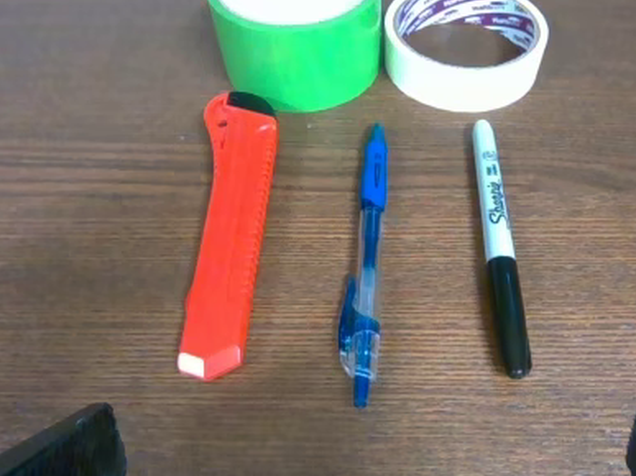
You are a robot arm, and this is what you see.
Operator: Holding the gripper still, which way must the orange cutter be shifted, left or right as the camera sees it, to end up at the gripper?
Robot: right
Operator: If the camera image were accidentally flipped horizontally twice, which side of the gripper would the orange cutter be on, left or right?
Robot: left
